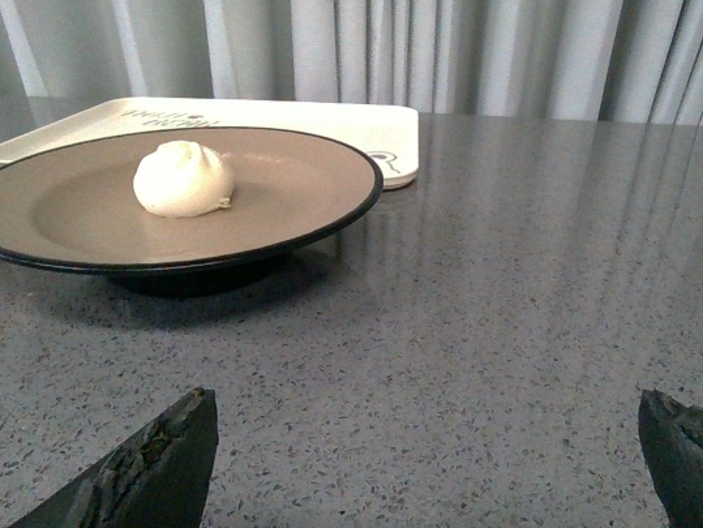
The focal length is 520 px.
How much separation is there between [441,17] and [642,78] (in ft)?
0.852

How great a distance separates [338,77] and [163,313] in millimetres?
506

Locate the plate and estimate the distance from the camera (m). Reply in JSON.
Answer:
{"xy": [322, 223], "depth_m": 0.245}

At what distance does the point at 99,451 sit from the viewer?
0.603 feet

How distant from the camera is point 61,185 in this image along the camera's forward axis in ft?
1.031

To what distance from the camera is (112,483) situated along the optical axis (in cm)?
7.1

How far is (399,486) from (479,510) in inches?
1.05

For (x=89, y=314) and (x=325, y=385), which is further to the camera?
(x=89, y=314)

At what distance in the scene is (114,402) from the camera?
20.6 centimetres

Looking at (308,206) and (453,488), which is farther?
(308,206)

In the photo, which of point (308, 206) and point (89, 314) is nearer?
point (89, 314)

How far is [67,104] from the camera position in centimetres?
70.9

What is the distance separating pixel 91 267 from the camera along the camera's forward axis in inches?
8.01

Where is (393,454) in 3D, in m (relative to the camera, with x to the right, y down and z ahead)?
(0.015, 0.068, 0.181)

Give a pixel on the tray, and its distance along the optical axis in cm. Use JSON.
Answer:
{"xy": [348, 123], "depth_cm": 60.6}

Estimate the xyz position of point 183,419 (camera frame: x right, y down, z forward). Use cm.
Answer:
(-2.8, 2.6, 8.6)

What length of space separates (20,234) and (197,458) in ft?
0.673

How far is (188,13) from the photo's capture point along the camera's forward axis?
69.7cm

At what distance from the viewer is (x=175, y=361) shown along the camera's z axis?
8.96 inches

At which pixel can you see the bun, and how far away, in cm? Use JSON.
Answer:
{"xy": [184, 177], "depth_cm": 29.6}
